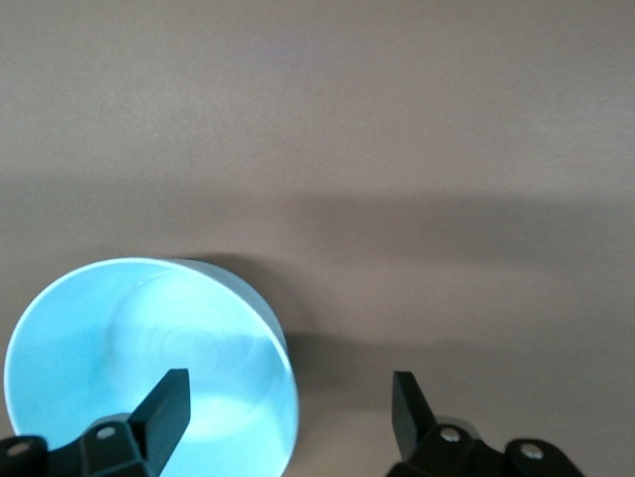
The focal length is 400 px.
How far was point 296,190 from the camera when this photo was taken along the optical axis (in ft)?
0.592

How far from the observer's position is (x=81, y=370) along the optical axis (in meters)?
0.183

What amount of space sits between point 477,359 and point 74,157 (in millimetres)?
211

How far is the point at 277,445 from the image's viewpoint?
17.0cm

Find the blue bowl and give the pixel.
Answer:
(153,373)

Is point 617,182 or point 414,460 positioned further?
point 617,182

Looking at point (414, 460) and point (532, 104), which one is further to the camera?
point (532, 104)

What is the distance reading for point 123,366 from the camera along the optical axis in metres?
0.197

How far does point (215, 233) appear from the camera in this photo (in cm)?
18.6

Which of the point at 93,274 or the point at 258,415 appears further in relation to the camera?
the point at 258,415

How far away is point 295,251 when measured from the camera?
0.185m

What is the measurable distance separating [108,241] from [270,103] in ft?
0.330

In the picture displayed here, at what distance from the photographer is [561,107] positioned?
16.7cm

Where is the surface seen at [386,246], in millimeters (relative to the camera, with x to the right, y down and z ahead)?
(31, 4, 182)

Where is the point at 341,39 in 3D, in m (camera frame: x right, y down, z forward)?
(0.010, -0.084, 0.169)

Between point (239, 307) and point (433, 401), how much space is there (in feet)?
0.341

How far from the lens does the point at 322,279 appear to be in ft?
0.611

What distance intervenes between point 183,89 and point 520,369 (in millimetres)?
202
